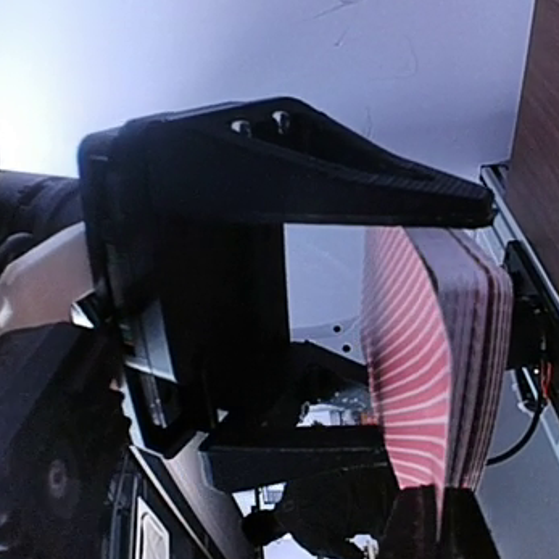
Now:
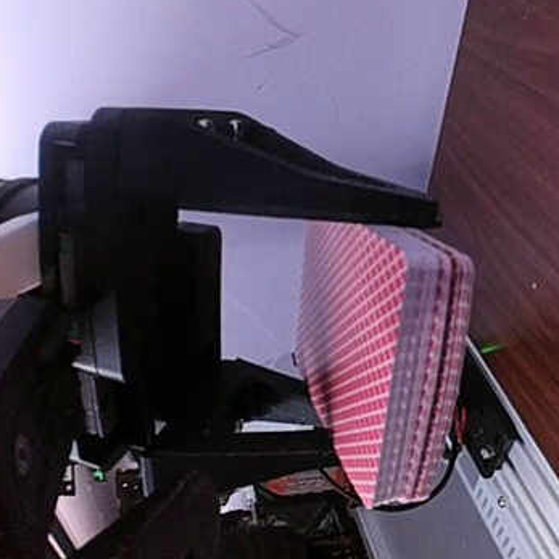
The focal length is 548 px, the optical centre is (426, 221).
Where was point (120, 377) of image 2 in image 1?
[172, 378]
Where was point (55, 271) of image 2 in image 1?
[105, 279]
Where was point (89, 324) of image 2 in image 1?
[140, 329]
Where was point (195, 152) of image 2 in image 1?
[223, 163]
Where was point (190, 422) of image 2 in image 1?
[254, 409]
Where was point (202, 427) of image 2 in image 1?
[257, 413]
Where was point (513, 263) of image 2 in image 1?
out of view
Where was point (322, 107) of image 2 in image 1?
[402, 59]
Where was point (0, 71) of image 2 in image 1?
[74, 51]
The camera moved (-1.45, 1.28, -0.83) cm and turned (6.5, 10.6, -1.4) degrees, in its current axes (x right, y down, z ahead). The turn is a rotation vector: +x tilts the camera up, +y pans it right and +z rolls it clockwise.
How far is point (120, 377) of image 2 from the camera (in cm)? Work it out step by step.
Match in image 1: (172, 378)
Lens distortion: too large to triangulate
Depth by eye ≈ 12.1 cm
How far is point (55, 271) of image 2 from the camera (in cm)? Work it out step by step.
Match in image 1: (105, 279)
Lens distortion: too large to triangulate
Depth by eye ≈ 11.8 cm
